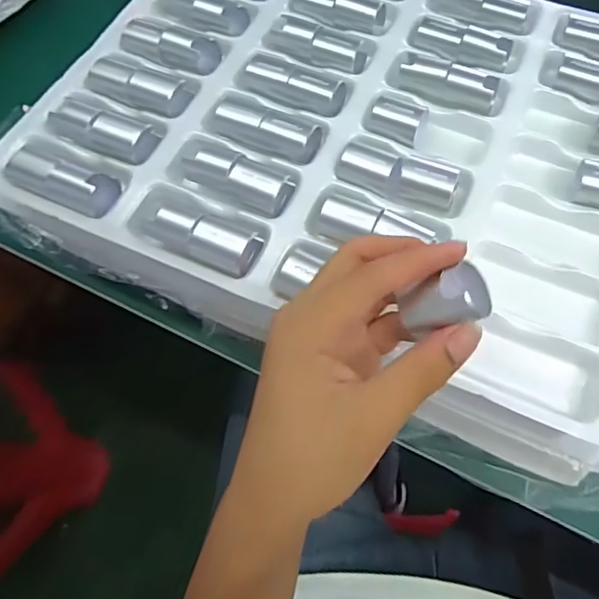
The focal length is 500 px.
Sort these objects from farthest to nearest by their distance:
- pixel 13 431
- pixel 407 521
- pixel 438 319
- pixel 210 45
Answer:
pixel 13 431 > pixel 407 521 > pixel 210 45 > pixel 438 319

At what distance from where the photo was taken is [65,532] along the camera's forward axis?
1163 mm

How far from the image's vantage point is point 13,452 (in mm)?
1075

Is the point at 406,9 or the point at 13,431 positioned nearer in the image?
the point at 406,9

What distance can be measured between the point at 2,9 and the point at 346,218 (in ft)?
1.540

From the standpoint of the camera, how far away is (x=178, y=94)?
385 millimetres

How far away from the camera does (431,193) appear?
1.014 feet

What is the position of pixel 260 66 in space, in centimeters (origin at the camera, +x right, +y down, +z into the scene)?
(-2.9, -17.4, 35.6)

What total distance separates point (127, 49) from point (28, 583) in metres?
1.086

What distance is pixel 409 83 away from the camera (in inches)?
13.38

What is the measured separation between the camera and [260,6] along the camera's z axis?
38.7 cm

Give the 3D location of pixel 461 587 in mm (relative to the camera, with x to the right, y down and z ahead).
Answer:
(143, 235, 467)

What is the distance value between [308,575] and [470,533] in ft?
0.503

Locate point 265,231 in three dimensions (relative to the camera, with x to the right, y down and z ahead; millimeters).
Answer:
(-19, -47, 329)

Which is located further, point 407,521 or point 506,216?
point 407,521

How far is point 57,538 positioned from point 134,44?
103.0 cm

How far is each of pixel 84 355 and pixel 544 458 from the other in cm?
102.1

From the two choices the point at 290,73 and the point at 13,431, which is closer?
the point at 290,73

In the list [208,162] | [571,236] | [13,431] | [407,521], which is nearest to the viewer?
[571,236]

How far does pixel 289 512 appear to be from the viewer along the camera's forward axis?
0.241 metres

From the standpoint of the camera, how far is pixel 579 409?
0.902ft

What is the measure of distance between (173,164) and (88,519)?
101.8 cm

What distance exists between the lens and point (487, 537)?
0.498 m
